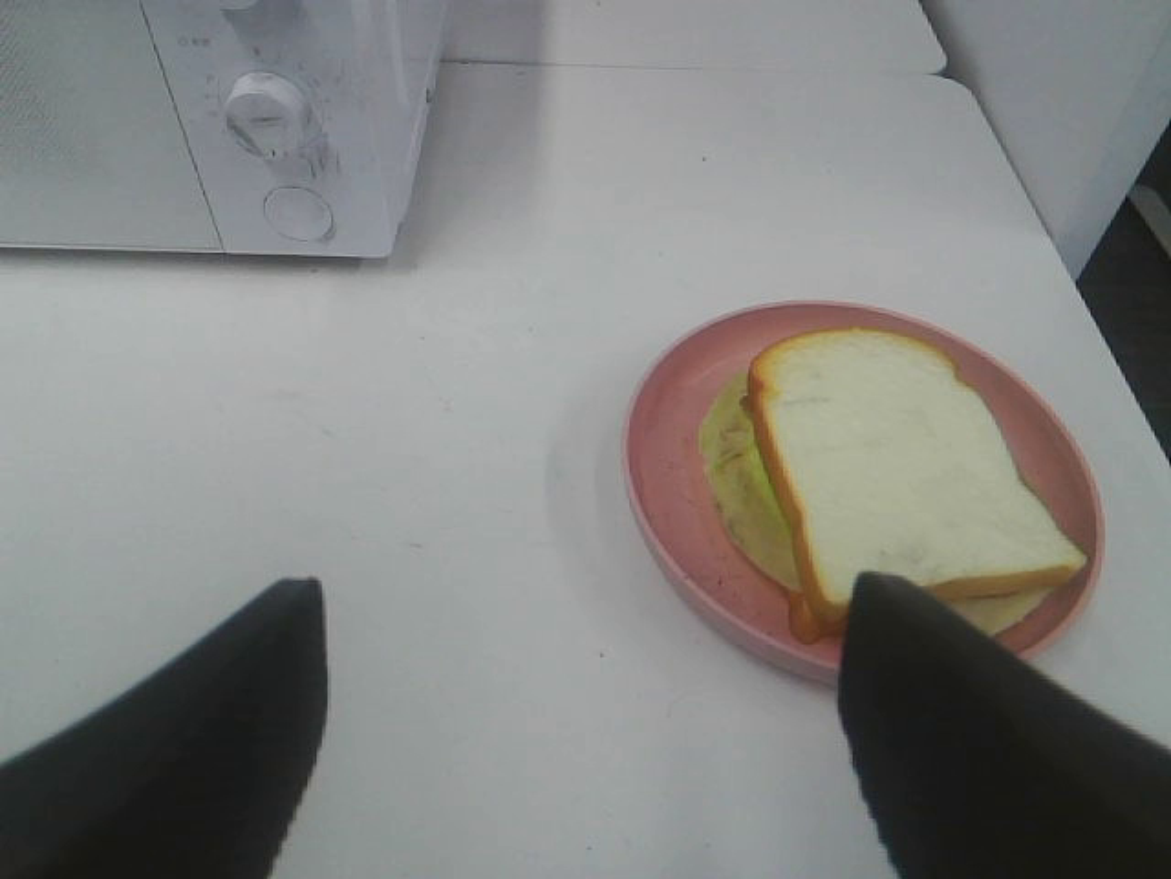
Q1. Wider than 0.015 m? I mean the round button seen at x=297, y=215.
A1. yes

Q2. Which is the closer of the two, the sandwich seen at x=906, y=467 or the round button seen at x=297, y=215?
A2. sandwich

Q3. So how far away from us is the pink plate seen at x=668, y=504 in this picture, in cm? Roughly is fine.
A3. 42

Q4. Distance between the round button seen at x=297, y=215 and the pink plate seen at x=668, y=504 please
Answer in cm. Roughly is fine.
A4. 25

